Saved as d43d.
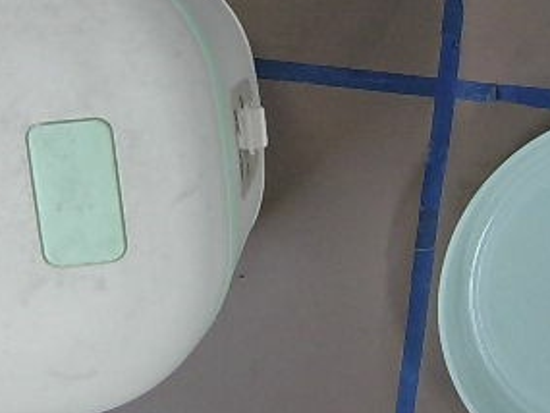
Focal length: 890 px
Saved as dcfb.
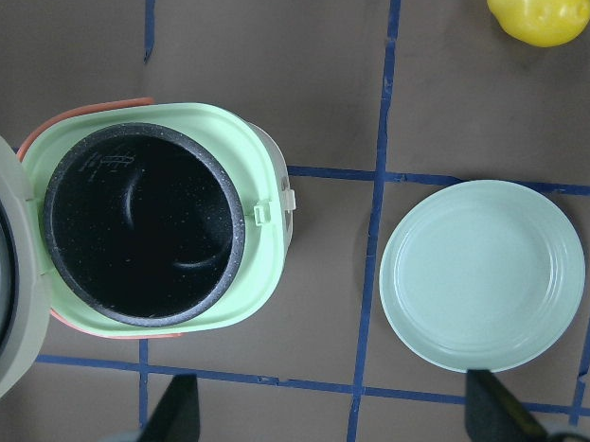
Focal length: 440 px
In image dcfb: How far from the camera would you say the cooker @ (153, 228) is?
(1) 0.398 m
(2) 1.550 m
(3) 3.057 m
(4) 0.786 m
1
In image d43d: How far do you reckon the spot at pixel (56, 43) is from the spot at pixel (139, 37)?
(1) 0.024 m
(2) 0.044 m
1
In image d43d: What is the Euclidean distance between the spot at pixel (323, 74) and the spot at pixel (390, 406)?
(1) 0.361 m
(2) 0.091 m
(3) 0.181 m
3
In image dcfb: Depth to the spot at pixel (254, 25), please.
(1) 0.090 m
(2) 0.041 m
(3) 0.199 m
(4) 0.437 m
4
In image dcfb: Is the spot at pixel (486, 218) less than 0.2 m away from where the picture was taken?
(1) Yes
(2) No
2
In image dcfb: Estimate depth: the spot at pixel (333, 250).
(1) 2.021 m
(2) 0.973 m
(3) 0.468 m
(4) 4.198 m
3
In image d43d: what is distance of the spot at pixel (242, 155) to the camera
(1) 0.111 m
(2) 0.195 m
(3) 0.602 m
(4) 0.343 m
4
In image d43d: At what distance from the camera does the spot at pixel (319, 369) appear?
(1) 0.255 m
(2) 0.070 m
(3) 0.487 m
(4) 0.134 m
3
